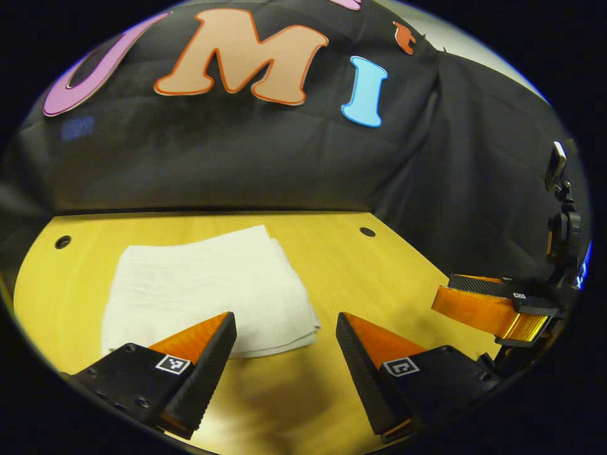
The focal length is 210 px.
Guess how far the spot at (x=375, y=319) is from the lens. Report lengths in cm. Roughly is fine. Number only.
16

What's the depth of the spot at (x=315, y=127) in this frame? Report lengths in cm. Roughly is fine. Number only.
18

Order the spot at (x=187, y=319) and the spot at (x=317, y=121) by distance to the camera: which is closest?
spot at (x=187, y=319)

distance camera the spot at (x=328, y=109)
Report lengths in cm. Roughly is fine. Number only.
17

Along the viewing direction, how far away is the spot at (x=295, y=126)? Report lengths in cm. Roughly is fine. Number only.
18

